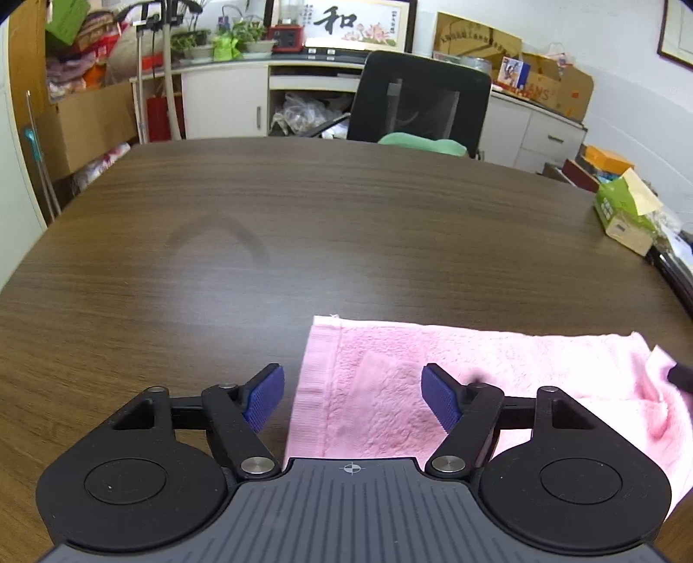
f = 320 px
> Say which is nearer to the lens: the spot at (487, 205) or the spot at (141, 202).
the spot at (141, 202)
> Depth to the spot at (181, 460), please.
around 5.7 cm
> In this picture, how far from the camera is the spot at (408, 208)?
around 33.3 cm
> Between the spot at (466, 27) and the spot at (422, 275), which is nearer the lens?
the spot at (422, 275)
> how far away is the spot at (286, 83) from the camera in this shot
around 112.4 cm
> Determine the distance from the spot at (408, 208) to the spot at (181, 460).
around 31.9 cm
